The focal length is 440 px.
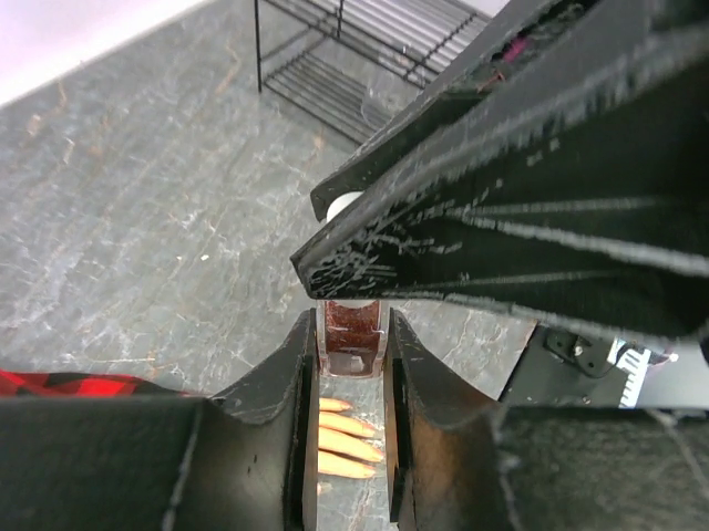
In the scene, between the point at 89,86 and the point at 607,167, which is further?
the point at 89,86

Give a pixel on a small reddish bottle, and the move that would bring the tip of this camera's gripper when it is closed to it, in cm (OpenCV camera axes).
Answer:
(350, 321), offset (-0.1, -0.3, -2.7)

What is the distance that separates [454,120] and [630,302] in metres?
0.050

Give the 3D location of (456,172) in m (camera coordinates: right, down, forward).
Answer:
(0.015, -0.015, 0.069)

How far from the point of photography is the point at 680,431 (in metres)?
0.035

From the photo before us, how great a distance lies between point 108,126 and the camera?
1.836 feet

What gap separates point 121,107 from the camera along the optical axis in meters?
0.579

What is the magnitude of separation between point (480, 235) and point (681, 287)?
3.5cm

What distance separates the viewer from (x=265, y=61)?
2.170ft

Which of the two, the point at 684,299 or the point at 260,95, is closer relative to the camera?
the point at 684,299

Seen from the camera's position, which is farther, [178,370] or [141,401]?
[178,370]

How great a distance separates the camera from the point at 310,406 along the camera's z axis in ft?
0.263

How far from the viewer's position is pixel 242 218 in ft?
1.713

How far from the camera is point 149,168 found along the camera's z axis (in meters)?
0.538

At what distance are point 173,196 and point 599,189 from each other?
53.2 cm

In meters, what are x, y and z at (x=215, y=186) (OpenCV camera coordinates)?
(-0.181, -0.100, 0.540)

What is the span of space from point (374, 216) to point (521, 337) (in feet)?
1.526

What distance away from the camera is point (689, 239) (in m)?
0.068
